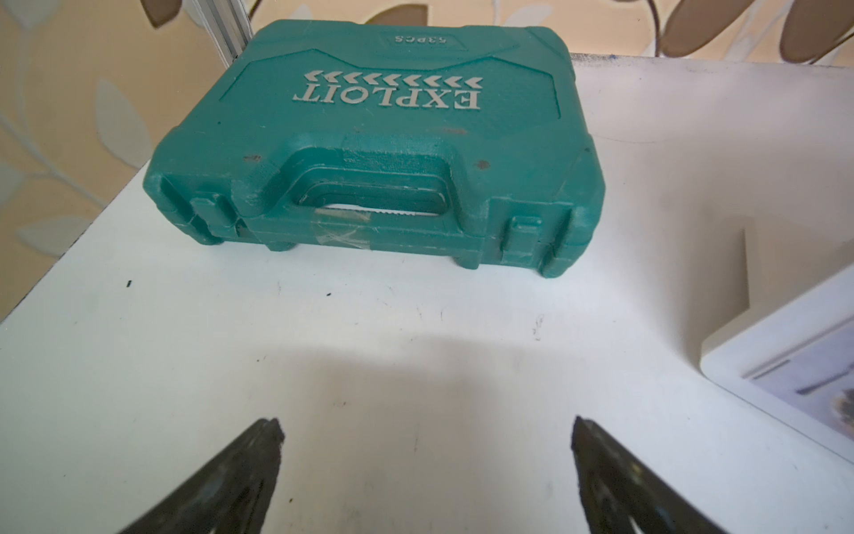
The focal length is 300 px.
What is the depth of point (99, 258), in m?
0.193
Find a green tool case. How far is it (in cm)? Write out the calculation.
Pixel: (378, 138)
Edge pixels: (186, 117), (596, 157)
Size in pixels = √((596 - 186)² + (157 - 117)²) = 412 px
Actual size ≈ 23.6 cm
Depth = focal length × actual size / size in pixels = 300 × 23.6 / 412 = 17.2 cm
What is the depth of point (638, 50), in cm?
34.8
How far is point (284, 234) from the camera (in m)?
0.168
